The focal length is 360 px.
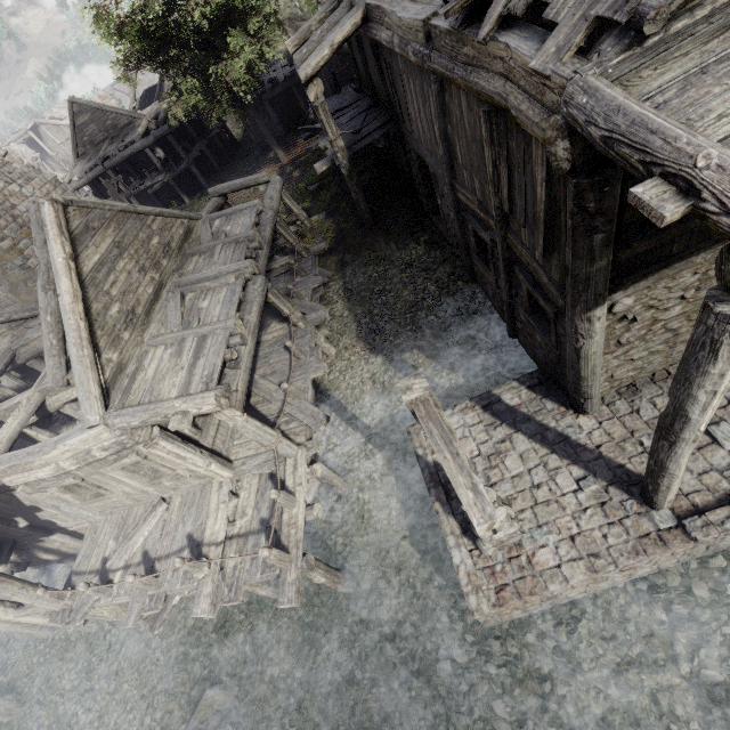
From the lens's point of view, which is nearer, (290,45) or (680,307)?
(680,307)

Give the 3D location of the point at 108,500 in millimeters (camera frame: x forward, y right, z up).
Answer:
(9984, -7005, -3697)

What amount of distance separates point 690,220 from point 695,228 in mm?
349

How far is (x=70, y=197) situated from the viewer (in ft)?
28.0

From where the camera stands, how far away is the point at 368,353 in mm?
12336

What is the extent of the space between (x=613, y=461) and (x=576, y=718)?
169 inches

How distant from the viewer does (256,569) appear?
7730mm

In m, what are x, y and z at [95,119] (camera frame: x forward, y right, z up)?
(27.84, -20.58, 18.75)

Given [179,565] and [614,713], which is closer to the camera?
[614,713]

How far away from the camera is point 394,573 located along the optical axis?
340 inches

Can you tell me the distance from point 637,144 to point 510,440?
5.83m

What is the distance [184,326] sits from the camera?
9031 mm

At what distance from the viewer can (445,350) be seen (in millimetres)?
11125

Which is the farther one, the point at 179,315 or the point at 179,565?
the point at 179,315

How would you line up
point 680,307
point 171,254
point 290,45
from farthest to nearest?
point 290,45 > point 171,254 > point 680,307

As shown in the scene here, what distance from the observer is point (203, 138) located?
29609mm

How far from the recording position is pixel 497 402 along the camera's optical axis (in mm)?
8398

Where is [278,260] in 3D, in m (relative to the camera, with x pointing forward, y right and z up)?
(15.19, -3.58, 4.34)

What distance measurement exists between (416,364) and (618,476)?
19.4 feet

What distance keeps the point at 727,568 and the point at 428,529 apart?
17.6 ft

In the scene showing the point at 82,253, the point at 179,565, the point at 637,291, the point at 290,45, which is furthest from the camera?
the point at 290,45

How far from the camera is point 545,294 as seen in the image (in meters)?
6.56

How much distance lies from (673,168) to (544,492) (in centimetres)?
569
